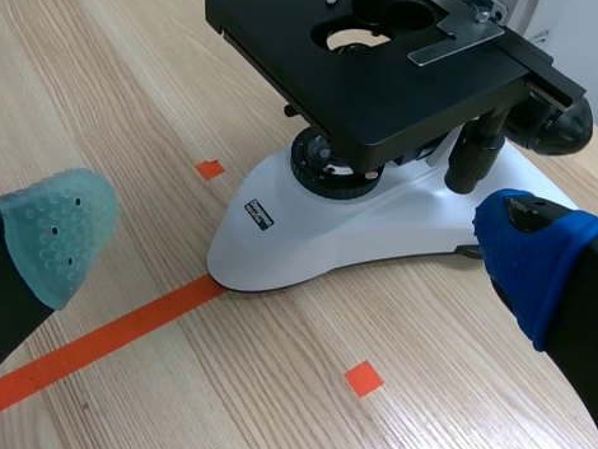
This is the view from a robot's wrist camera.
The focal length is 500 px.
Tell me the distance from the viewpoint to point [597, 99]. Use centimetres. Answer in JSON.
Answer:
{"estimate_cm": 115.7}
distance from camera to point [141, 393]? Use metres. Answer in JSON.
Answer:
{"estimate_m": 0.312}
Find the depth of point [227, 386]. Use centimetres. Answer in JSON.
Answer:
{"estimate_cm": 31.8}
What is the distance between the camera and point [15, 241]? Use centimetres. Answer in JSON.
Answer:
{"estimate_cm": 9.0}
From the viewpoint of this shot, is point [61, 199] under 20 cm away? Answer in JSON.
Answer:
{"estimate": true}
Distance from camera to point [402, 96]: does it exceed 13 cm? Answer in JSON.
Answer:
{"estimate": true}
